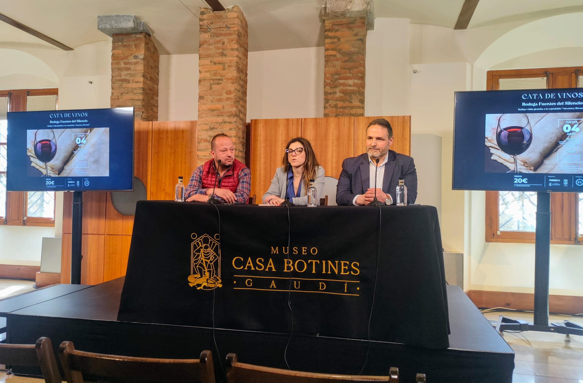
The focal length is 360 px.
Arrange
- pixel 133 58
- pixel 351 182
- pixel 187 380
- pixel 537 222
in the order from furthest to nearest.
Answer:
pixel 133 58 → pixel 537 222 → pixel 351 182 → pixel 187 380

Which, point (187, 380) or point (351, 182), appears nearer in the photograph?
point (187, 380)

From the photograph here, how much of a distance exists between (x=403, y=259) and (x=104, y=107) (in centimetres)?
546

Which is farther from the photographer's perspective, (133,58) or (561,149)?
(133,58)

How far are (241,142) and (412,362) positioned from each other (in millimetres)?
3576

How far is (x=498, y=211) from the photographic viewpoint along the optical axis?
15.6ft

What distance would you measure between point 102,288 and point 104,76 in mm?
4112

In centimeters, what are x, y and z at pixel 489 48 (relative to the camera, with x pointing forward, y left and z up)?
(462, -251, 182)

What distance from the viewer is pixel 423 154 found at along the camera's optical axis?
4.57 m

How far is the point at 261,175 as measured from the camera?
14.3ft

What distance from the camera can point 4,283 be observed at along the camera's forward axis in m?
5.46

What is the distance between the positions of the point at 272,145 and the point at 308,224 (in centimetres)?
267

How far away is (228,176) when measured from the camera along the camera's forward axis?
2.82 meters

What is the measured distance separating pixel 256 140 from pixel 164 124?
1.15 metres

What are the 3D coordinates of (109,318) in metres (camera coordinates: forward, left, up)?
(1.96, 0.98, -0.68)

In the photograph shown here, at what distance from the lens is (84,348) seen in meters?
1.97

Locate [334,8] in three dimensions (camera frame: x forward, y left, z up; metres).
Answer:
(4.41, -0.51, 2.21)

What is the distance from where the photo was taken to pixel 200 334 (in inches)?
72.1

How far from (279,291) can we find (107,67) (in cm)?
534

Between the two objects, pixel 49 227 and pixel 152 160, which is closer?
pixel 152 160

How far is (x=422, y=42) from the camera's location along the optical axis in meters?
4.83

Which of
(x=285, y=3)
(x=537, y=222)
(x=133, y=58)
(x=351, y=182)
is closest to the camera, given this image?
(x=351, y=182)

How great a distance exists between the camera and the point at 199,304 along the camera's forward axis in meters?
1.85
